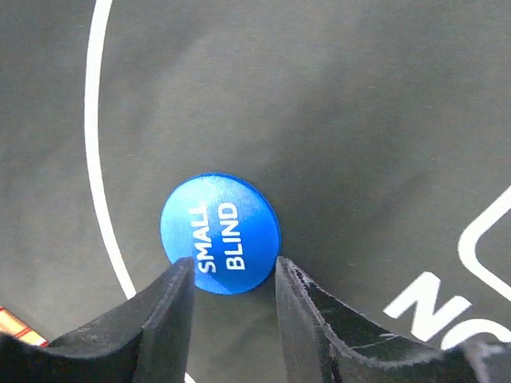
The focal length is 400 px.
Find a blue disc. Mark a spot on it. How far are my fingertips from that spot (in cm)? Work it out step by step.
Where the fingertips would meet: at (232, 288), depth ≈ 14.8 cm
Blue disc: at (220, 230), depth ≈ 14.8 cm
Ahead = object depth − fingertip depth = 14.8 − 14.8 = 0.0 cm
Right of the fingertips ≈ -0.4 cm
Down from the fingertips ≈ -2.2 cm
Straight-line distance = √(ahead² + right² + down²) = √(0.0² + (-0.4)² + (-2.2)²) = 2.2 cm
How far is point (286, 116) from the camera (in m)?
0.135
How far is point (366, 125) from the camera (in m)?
0.128
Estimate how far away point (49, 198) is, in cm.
18.1
